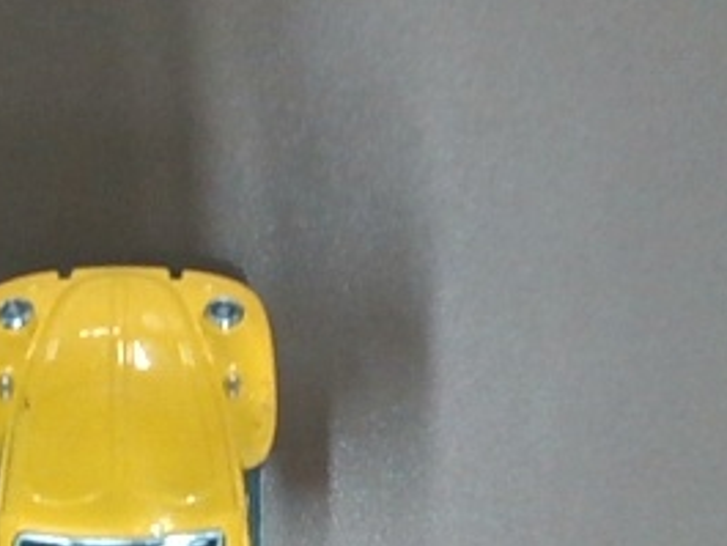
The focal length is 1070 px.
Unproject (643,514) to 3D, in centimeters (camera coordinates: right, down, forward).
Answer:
(4.7, 4.1, 19.1)

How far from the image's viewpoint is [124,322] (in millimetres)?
141

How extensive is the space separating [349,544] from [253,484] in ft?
0.080

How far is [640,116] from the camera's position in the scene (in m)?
0.174

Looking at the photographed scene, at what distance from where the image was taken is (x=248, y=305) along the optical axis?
15.2 centimetres

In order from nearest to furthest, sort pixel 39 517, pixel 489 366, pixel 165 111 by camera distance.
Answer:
pixel 39 517 → pixel 165 111 → pixel 489 366

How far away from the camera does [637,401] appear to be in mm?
186

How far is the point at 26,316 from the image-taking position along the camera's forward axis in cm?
14.2

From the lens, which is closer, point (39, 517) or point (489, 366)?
point (39, 517)

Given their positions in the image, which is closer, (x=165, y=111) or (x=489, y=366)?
(x=165, y=111)

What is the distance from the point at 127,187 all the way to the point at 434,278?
0.051m

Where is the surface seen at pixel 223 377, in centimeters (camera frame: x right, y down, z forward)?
(-2.0, 1.4, 14.6)

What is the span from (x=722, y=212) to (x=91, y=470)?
4.28 inches

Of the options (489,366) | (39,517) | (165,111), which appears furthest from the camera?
(489,366)

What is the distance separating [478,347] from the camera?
0.583 ft

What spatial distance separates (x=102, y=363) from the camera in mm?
139

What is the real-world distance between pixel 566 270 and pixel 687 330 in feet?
0.077

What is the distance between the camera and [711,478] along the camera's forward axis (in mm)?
191

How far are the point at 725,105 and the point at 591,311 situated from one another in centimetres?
3.8

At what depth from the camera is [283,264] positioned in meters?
0.168

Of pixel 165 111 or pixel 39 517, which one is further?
pixel 165 111

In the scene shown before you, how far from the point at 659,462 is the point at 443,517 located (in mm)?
38

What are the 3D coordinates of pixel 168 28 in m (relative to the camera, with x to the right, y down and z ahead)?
(-0.029, -0.037, 0.156)
